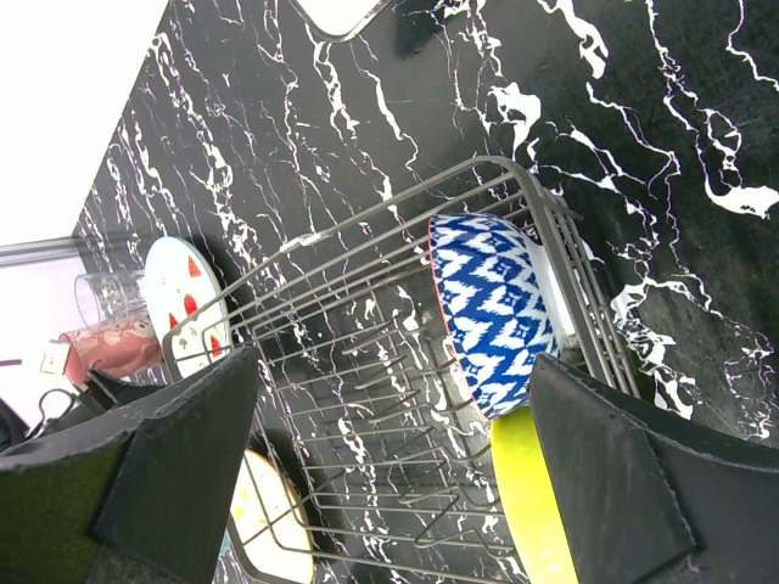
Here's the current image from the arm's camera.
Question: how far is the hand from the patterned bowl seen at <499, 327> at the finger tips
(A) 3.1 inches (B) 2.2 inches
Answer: (A) 3.1 inches

